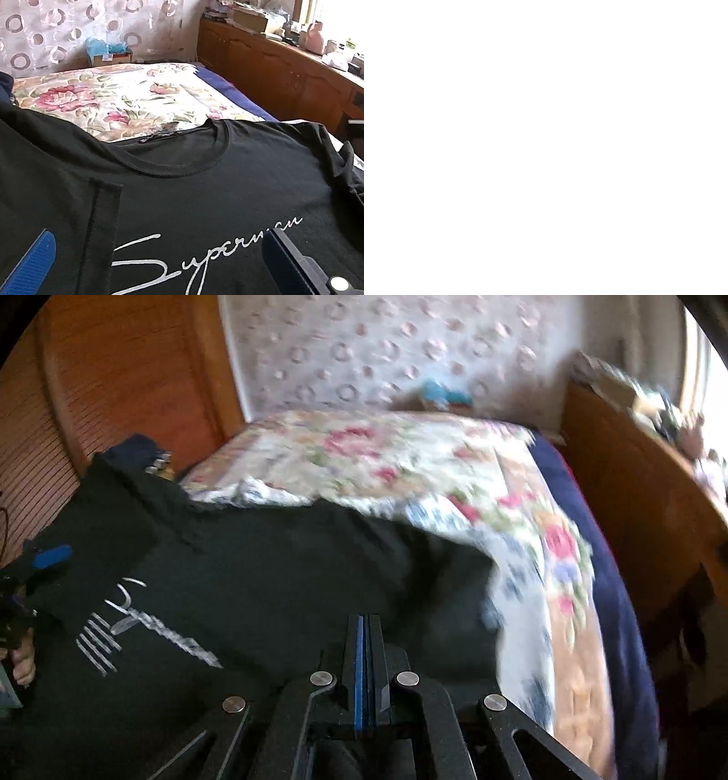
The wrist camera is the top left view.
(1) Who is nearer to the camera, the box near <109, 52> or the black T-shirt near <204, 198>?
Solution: black T-shirt
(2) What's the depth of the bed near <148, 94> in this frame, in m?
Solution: 1.052
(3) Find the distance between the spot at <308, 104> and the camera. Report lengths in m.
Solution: 1.335
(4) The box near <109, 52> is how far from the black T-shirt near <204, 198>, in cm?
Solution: 172.6
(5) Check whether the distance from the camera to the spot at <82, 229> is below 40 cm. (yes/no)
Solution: Yes
